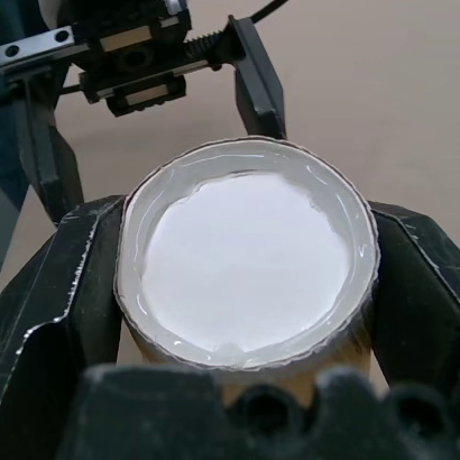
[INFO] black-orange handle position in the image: no black-orange handle in view
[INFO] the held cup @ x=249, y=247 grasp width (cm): 4.9
